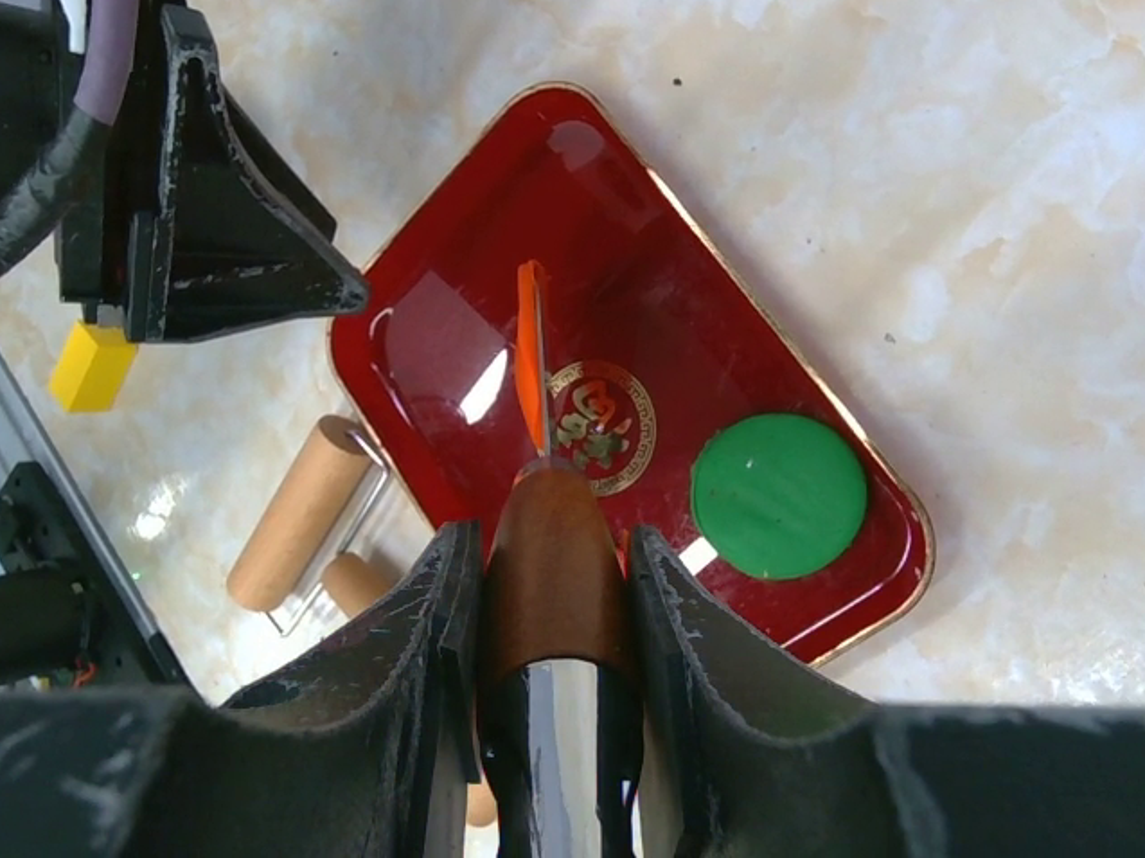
<question>Someone sees this photo directly on a screen. Which half, right or left, should they look at to find the green disc?</question>
<answer>right</answer>
<question>Would it be wrong to say the green disc is in the left half of the picture?</question>
<answer>yes</answer>
